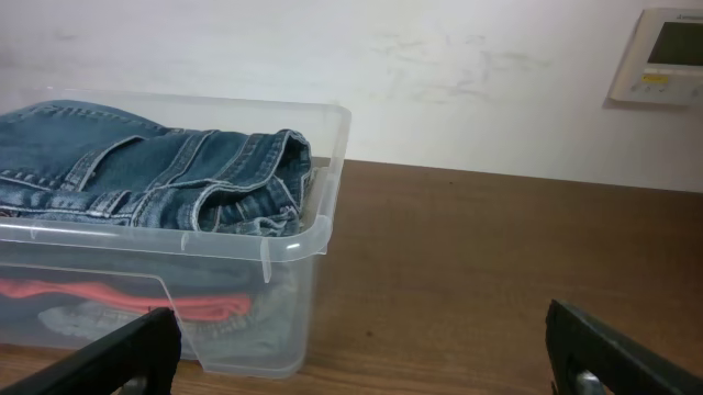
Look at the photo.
<question>Distance from the jaw tips to the container at pixel (162,264) along the approach axis? Roughly is fine.</question>
<answer>9cm.</answer>
<question>What is the lateral distance, with direction, from the gripper tips to the container at pixel (162,264)? Roughly is fine.</question>
<answer>Left: 11cm.</answer>
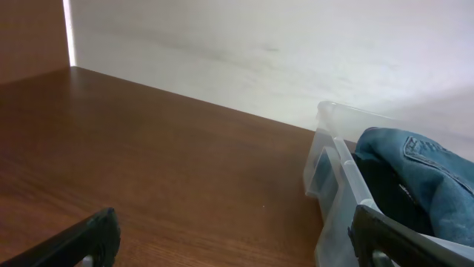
<question>Distance from the jaw tips to the jeans at pixel (435,173) along the approach axis? Roughly is fine.</question>
<answer>12cm.</answer>
<question>What is the lateral distance, with direction, from the gripper tips to the jeans at pixel (435,173)? Roughly is fine.</question>
<answer>Right: 19cm.</answer>
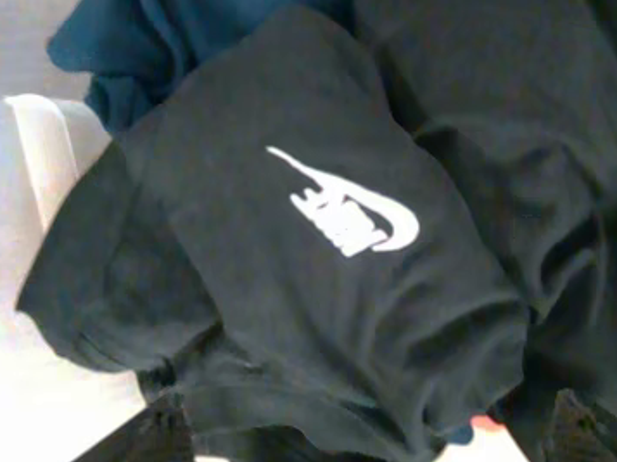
<question>Distance from the jaw tips to the white logo at pixel (330,210) along the approach axis? Roughly is fine.</question>
<answer>9cm.</answer>
